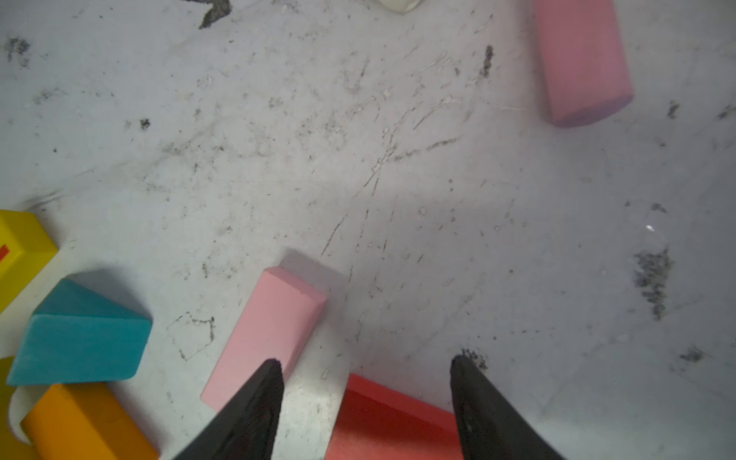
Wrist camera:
Which way and how far, horizontally and vertically, to line the fingers up with the pink block near 285,304 (cm)? A rough figure will do. Answer in a sentence.

Shift it 3 cm left and 1 cm up.

How far is the red block near 386,425 laterally from where the fingertips are (cm)? A rough figure will do. Tell me briefly.

Roughly 1 cm right for the red block near 386,425.

How far to the left or right of where the gripper is pointing is the teal block near 85,337 (cm)? A rough figure will do. Answer in a sentence.

It comes to 13 cm left.

I need the approach-axis distance from the fingertips to the teal block near 85,337. In cm, please. A rough figure will do. Tell me briefly.

2 cm along the approach axis.

With 1 cm more along my pointing direction, would I still be short of the pink block near 285,304? Answer yes or no.

yes

Find the depth of the red block near 386,425. In cm, please. A rough figure will do. Tell me briefly.

Close to 10 cm.

